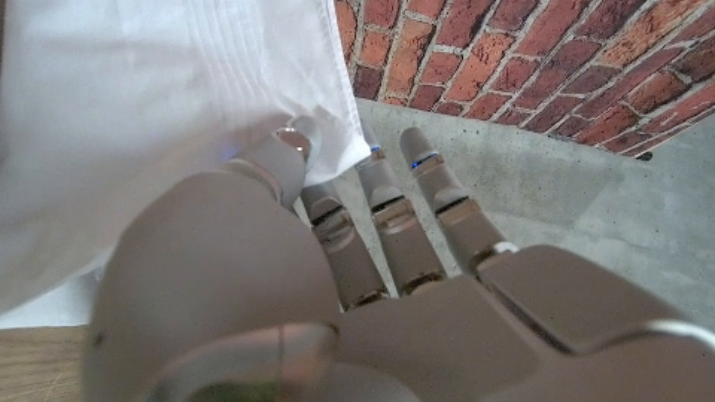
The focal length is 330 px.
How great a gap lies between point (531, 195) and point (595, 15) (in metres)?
0.43

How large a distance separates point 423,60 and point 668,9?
13.85 inches

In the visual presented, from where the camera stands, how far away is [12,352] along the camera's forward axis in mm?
179

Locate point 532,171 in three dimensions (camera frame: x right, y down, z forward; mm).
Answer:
(451, -67, 933)

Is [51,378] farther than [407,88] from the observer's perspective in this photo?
No

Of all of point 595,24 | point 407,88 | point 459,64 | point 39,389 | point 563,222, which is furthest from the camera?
point 563,222

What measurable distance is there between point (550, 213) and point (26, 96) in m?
1.00

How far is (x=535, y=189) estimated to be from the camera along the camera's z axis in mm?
919

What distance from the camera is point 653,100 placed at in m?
0.74

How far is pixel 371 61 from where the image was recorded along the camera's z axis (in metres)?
0.72

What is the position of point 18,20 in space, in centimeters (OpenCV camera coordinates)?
(-15.7, -7.7, 14.0)

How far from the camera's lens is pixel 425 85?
2.495 ft

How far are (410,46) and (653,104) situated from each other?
0.51 metres

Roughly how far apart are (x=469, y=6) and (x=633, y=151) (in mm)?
621

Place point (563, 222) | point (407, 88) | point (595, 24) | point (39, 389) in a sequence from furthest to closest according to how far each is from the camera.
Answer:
point (563, 222) > point (407, 88) > point (595, 24) > point (39, 389)

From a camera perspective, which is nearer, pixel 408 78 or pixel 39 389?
pixel 39 389

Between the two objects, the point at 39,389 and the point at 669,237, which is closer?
the point at 39,389

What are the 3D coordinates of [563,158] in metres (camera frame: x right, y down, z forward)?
(0.537, -0.100, 0.952)

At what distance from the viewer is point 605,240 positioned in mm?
896

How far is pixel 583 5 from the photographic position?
0.56 metres

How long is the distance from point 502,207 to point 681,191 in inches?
18.23

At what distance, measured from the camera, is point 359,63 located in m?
0.73

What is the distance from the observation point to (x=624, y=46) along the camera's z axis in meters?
0.62
